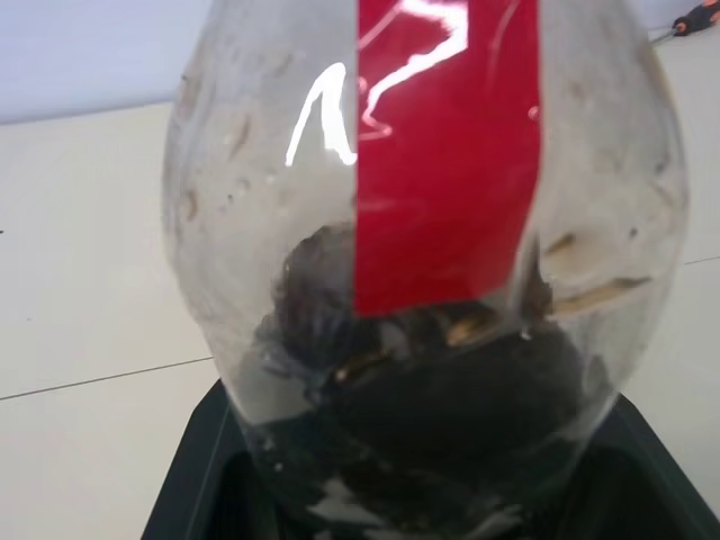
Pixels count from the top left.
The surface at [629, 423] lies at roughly 6.9 centimeters from the camera.
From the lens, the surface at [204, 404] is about 7.2 centimeters away.
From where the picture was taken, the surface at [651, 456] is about 6.5 centimeters away.
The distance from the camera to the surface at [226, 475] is 6.0 centimeters.
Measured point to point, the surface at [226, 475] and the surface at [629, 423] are 6.2 centimeters apart.
